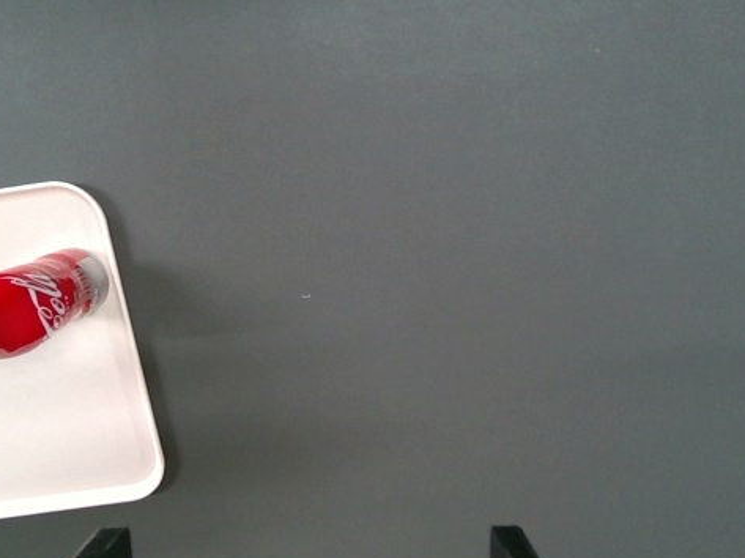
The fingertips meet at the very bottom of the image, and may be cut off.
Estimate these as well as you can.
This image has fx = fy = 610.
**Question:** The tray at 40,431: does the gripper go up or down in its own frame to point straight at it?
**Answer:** down

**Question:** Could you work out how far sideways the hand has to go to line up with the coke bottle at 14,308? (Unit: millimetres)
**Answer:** left by 179 mm

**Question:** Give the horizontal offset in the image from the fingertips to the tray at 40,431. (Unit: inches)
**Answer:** left by 9.5 in

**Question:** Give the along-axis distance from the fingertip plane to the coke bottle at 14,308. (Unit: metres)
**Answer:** roughly 0.197 m

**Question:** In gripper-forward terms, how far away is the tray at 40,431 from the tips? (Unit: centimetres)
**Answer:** roughly 33.4 cm

